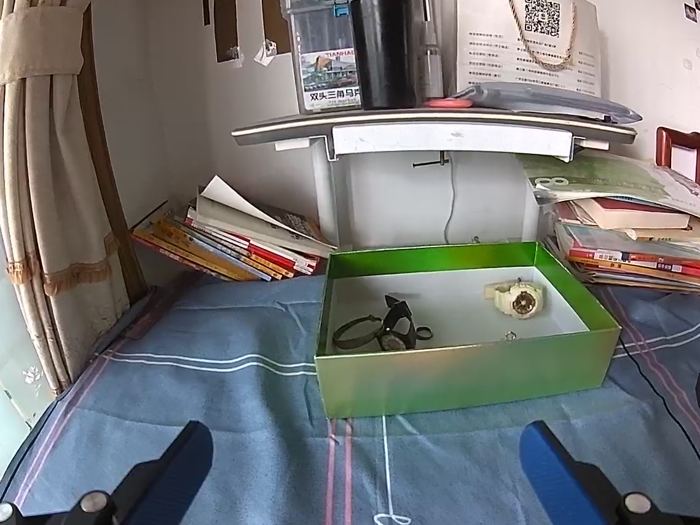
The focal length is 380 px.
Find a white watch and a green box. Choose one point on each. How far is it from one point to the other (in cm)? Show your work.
White watch: pixel (519, 300), depth ≈ 42.4 cm
Green box: pixel (488, 370), depth ≈ 30.0 cm
Offset across the image ≈ 10.3 cm
Depth offset = 42.4 - 30.0 = 12.4 cm
Distance = √(offset across the image² + depth offset²) = √(10.3² + 12.4²) = 16.1 cm
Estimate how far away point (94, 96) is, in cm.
35.7
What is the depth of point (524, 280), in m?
0.465
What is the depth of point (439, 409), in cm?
32.5
